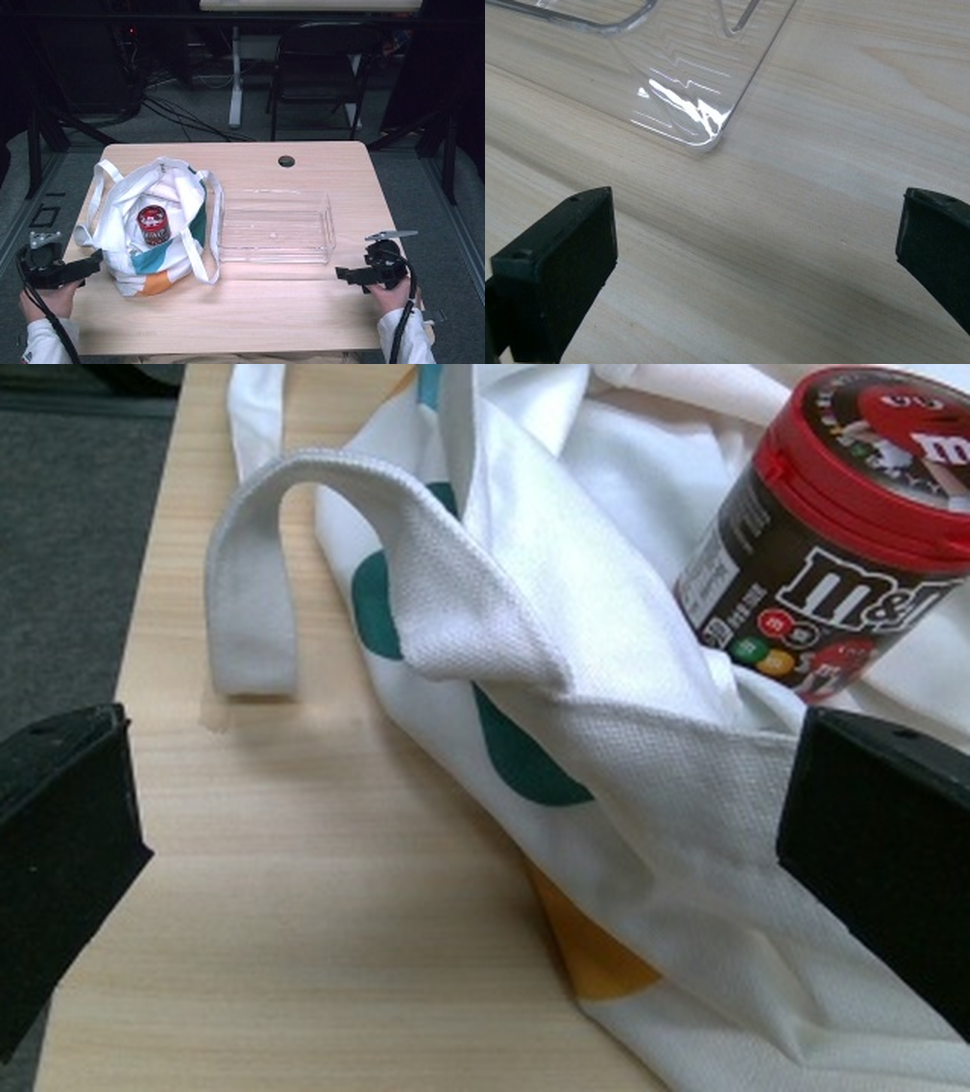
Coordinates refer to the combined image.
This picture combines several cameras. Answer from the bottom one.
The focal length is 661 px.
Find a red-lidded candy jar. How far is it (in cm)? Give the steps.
Position in the image: (853, 533)
Opposite edges: (753, 463), (947, 593)
Apparent size = sqrt((947 - 753)**2 + (593 - 463)**2) = 234 px
Actual size ~ 5.8 cm
Depth = focal length * actual size / apparent size = 661 * 5.8 / 234 = 16.4 cm
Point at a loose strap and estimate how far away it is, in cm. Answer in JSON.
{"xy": [253, 578], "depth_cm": 17.2}
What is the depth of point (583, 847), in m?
0.15
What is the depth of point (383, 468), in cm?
12.3
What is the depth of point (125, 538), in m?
1.03
